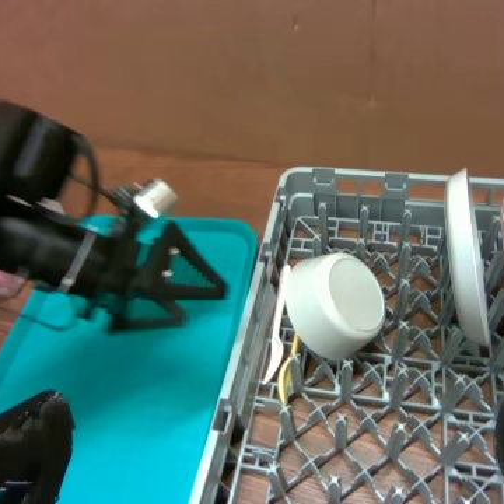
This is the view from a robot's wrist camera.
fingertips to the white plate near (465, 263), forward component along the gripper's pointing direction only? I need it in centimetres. Roughly 28.2 centimetres.
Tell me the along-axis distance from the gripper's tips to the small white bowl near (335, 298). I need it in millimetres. Roughly 323 millimetres.
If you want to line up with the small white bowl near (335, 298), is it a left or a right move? Right.
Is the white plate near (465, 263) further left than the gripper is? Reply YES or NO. NO.
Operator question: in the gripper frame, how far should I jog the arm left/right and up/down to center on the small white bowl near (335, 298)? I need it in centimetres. Right: 5.0 centimetres; down: 16.2 centimetres.
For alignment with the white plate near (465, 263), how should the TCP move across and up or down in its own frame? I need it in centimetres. Right: 15.6 centimetres; down: 10.2 centimetres.
